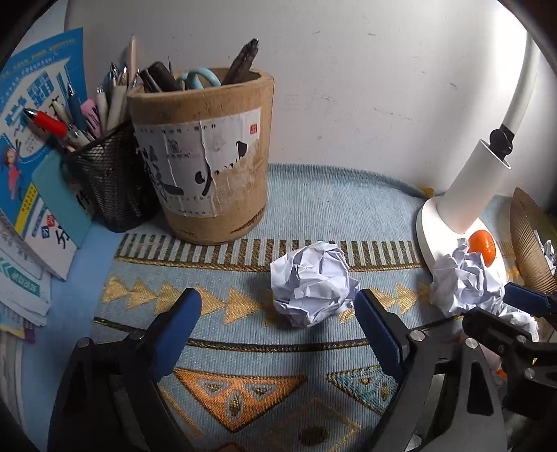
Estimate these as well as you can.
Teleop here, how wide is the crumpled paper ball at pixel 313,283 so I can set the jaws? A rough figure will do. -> 5 cm
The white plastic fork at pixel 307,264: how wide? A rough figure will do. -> not in frame
